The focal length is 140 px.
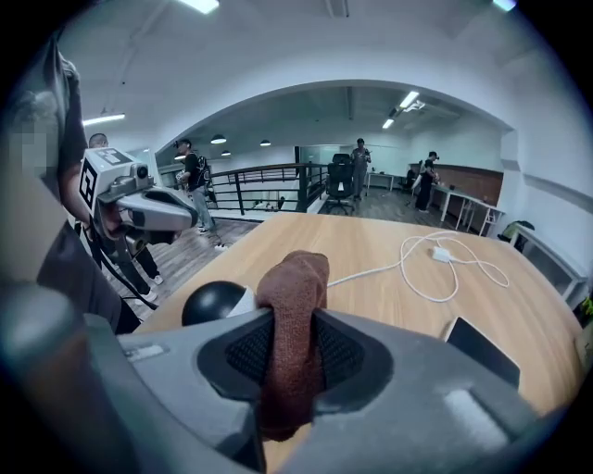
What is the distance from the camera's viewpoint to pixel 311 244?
35.6 cm

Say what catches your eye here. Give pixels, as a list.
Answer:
- cloth [292, 320]
- black dome [214, 301]

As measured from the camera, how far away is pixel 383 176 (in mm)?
5128

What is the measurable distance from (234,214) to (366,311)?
2903mm

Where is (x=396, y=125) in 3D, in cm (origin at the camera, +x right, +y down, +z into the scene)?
(390.7, -453.6, 400.1)

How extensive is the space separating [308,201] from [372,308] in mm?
2552

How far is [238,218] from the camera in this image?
2.518 metres

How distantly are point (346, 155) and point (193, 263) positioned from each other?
292.1cm

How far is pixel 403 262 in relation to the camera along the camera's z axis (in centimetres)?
26.8

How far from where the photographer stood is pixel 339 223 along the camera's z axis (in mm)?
473

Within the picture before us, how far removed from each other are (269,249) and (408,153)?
7.021m

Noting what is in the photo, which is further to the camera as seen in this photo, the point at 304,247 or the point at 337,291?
the point at 304,247

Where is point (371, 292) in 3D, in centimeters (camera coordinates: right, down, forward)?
(12.2, 9.1, 21.1)

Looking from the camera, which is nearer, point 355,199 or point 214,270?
point 214,270

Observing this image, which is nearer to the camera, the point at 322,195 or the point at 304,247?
the point at 304,247

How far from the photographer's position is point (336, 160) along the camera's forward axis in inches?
90.86

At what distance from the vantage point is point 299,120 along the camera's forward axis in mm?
4894

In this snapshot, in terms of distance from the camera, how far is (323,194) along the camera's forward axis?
3.943 meters
